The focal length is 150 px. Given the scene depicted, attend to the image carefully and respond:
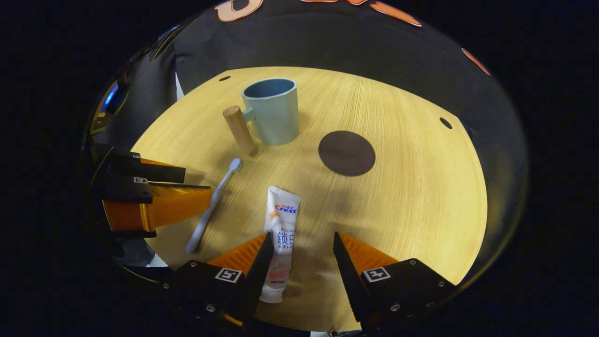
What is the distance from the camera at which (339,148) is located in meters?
0.223

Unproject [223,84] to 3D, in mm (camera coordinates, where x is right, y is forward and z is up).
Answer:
(-292, 423, 382)

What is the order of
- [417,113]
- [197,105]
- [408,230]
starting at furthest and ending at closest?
[197,105]
[417,113]
[408,230]

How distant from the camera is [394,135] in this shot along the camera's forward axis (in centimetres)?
23.2

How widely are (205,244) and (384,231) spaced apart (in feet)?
0.802

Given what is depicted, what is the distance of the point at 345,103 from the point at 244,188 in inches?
10.98

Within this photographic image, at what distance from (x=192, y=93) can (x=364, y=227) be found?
0.801 m

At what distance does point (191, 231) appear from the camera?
6.78 inches

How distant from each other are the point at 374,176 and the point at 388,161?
43 millimetres

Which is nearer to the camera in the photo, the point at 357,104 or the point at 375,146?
the point at 375,146

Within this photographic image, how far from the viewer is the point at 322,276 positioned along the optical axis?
0.135 metres

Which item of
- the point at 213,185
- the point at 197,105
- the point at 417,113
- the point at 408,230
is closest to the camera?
the point at 408,230

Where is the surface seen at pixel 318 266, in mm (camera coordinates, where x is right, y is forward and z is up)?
(22, 143, -124)

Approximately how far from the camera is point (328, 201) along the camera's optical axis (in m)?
0.185

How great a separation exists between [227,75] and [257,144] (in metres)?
0.585

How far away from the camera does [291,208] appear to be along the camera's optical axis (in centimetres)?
16.9

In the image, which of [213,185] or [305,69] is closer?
[213,185]

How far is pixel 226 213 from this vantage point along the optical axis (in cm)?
18.4

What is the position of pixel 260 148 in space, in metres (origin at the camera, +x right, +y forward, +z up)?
(-0.065, 0.238, 0.045)

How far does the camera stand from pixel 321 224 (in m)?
0.170

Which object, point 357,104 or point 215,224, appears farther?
point 357,104

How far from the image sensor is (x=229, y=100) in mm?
339

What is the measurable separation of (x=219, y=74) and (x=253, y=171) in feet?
2.825
